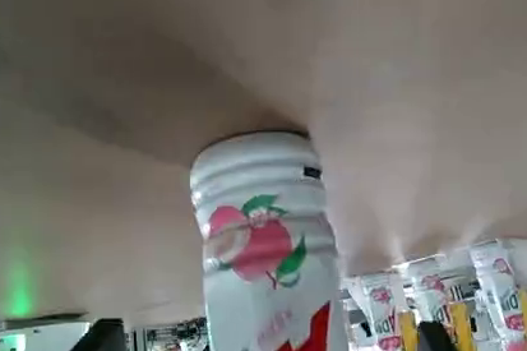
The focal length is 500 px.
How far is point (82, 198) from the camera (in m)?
0.265
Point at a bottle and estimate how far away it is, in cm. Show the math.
Location: (273, 324)
Edges: (205, 312), (338, 294)
Size in the image = √((338 - 205)² + (312 - 294)²) = 134 px
Real size ≈ 5.8 cm
Depth = focal length · real size / size in the image = 500 · 5.8 / 134 = 21.6 cm
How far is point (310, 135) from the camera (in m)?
0.240
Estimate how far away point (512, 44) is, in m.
0.188
